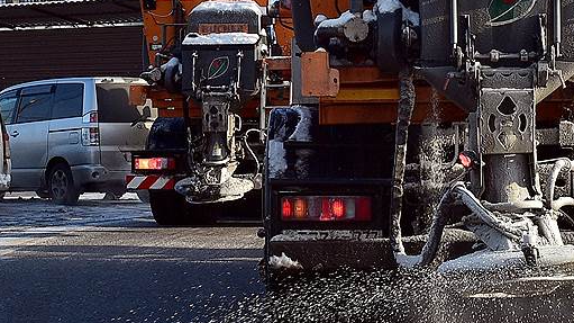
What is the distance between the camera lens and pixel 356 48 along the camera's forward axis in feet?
25.2

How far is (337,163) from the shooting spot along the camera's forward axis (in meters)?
8.00

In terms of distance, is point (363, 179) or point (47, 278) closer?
point (363, 179)

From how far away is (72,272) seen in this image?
11.6 meters

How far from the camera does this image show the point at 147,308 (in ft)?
30.6

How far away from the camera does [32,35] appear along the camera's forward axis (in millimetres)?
33340

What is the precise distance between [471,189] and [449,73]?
56 centimetres

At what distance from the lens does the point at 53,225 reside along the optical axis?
55.7ft

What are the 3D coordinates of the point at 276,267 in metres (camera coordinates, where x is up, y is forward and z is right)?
(-0.54, 7.79, -0.05)

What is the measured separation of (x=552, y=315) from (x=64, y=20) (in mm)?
25326

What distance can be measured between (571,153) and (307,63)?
1.47m

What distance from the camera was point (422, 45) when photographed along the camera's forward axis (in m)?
7.26

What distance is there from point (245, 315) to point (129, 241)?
5.67m

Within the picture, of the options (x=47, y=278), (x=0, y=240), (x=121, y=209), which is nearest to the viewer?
(x=47, y=278)

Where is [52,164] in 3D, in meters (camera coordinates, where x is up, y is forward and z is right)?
(-0.05, 20.66, -3.20)

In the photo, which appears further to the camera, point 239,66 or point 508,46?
point 239,66

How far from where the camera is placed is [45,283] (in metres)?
10.9

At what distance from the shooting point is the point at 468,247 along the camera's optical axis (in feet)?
23.6

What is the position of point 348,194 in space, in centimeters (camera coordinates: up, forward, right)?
(-17, 781, 32)

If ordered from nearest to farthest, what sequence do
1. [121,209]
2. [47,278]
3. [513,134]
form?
[513,134]
[47,278]
[121,209]

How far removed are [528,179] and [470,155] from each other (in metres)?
0.34

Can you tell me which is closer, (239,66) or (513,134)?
(513,134)

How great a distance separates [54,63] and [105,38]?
144cm
